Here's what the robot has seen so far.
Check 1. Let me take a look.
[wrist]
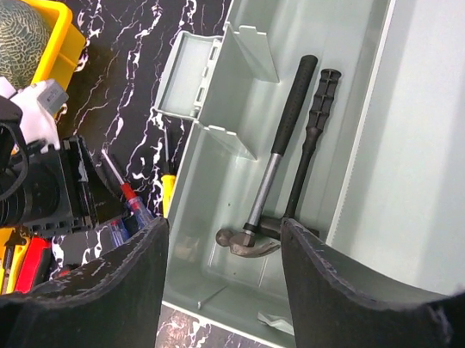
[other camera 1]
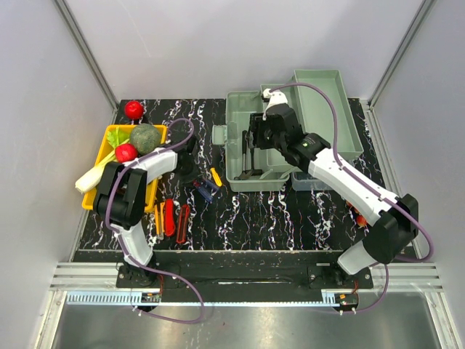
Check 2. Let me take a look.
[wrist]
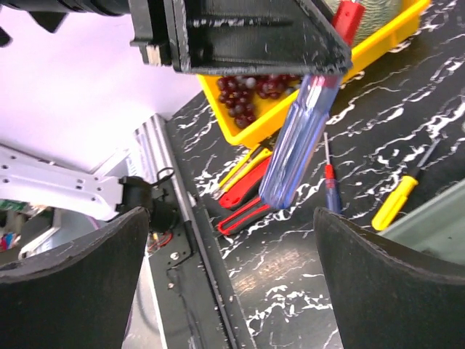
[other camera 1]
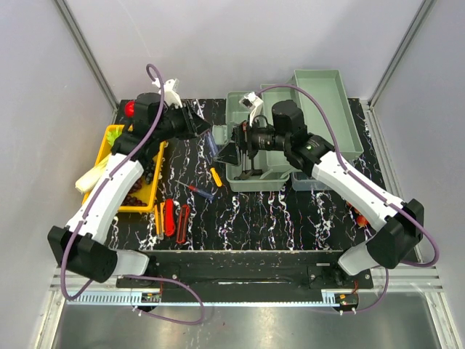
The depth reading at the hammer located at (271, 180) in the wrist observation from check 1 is three hundred sixty-seven millimetres.
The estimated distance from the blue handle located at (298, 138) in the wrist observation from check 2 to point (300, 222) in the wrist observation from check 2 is three hundred six millimetres.
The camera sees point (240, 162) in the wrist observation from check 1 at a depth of four hundred six millimetres.
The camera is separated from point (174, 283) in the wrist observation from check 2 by five hundred thirty-two millimetres.
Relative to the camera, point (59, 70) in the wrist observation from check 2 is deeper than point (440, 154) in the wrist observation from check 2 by two hundred nine millimetres.
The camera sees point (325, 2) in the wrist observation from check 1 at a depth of four hundred twenty-two millimetres.
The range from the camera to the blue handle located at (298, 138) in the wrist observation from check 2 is one hundred sixty-eight millimetres.
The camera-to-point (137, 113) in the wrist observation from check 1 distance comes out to four hundred fifty-nine millimetres.
